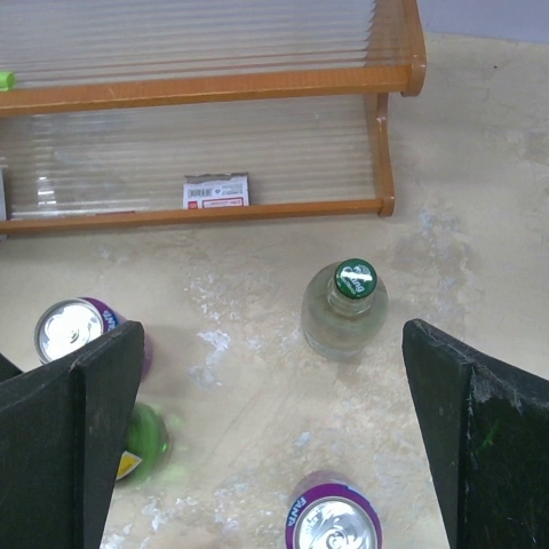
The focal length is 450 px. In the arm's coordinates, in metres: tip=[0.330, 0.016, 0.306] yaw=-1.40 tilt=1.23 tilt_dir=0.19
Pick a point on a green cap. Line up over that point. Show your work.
Green cap: pixel (356, 278)
Where the gripper would land: (291, 400)
Gap right in the picture ≈ 0.046 m
Gap up in the picture ≈ 0.060 m
Picture right, in the arm's axes = (cos(yaw), sin(yaw)) = (cos(-1.40), sin(-1.40)) = (0.170, -0.985)
Picture up, in the arm's axes = (-sin(yaw), cos(yaw)) = (0.985, 0.170)
Move = gap right × picture right + gap up × picture up = 0.046 × (0.170, -0.985) + 0.060 × (0.985, 0.170) = (0.067, -0.035) m
Target = tip + move = (0.330, 0.016) + (0.067, -0.035) = (0.397, -0.019) m
Distance to move = √(0.067² + (-0.035)²) = 0.076 m
Lined up to begin with (within 0.02 m)? 0.076 ≥ 0.02, so no
